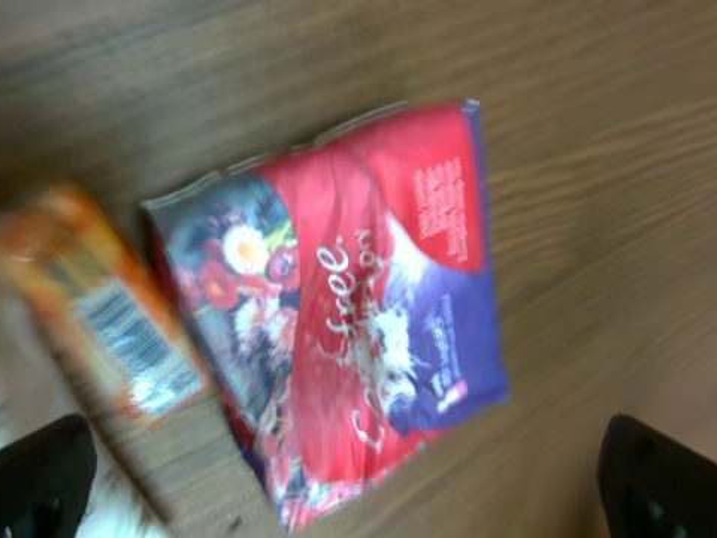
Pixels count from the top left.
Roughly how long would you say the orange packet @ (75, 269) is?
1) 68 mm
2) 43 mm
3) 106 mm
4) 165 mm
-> 1
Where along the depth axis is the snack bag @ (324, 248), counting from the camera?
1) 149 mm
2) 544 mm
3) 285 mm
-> 1
